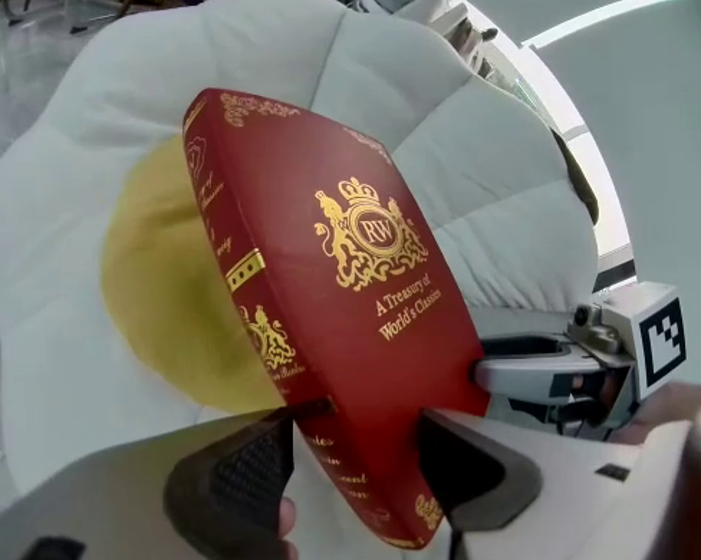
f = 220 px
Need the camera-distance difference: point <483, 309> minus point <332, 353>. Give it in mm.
249
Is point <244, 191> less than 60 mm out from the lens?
no
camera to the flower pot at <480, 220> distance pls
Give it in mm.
no flower pot visible
